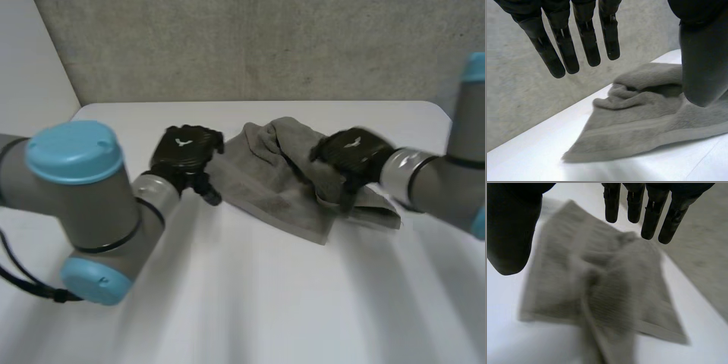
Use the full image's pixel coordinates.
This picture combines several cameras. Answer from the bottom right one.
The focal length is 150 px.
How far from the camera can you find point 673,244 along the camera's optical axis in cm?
61.2

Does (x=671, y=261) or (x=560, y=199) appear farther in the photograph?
(x=671, y=261)

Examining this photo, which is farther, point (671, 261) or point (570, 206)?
point (671, 261)

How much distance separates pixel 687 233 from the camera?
57.2 cm

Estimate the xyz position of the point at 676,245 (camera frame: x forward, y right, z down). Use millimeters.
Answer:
(604, 290, -108)

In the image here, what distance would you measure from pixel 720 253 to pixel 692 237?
11.0 cm

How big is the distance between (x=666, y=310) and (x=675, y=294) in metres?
0.099

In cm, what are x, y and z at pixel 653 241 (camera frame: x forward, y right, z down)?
(65.5, 21.1, -13.7)

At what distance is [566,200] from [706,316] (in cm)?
59.3

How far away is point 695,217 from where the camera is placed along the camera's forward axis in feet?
1.785

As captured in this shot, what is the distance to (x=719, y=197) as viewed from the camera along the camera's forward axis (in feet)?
1.605

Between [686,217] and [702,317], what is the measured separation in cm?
36.9

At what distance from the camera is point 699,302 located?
20.28 inches

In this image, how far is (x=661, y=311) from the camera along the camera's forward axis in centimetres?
38.8

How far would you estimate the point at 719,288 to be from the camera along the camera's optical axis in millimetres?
526

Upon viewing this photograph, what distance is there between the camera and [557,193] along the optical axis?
1.532ft
